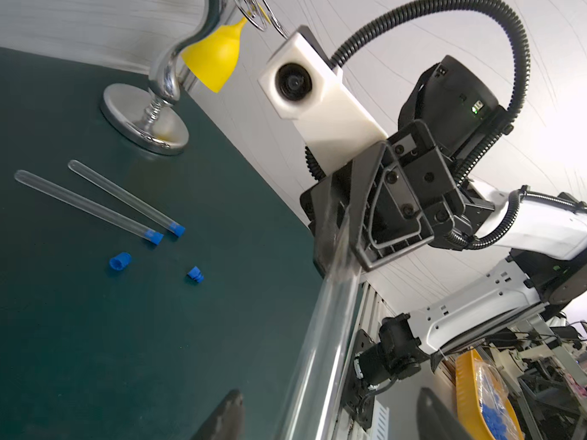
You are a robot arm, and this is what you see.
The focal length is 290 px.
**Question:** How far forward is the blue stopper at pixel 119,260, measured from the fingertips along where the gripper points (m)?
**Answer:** 0.241

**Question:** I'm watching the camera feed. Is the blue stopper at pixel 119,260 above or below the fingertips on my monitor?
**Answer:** above

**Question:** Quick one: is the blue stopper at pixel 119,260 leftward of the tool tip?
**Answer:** yep

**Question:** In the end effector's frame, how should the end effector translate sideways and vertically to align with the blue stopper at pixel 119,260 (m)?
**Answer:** left: 0.254, down: 0.085

